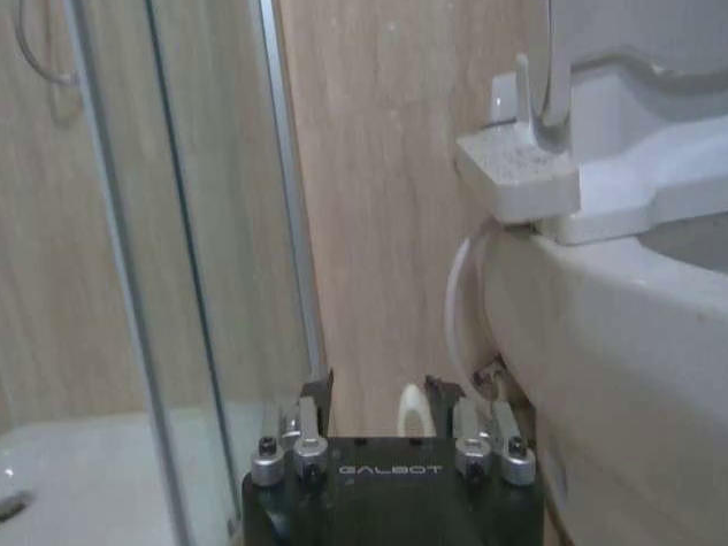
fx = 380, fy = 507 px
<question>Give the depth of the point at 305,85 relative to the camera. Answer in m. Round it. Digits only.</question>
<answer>0.76</answer>
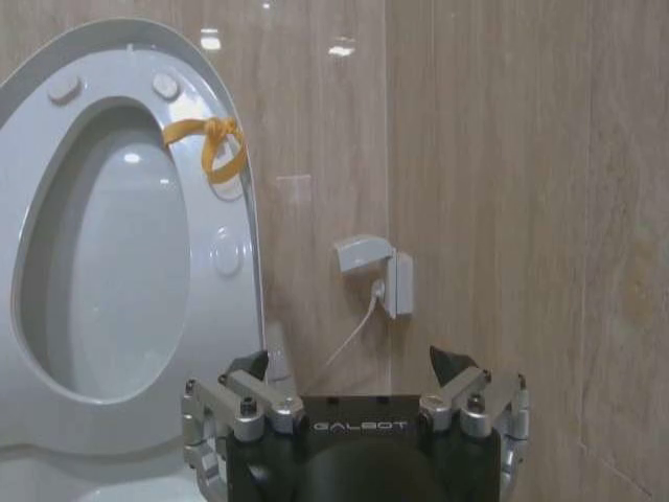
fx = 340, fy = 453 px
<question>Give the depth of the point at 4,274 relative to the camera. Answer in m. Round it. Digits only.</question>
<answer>0.39</answer>
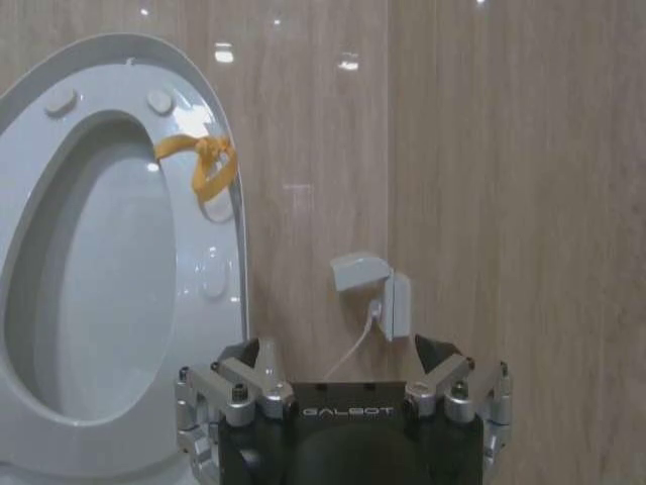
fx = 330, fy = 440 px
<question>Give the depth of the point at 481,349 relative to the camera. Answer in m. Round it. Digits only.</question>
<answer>0.41</answer>
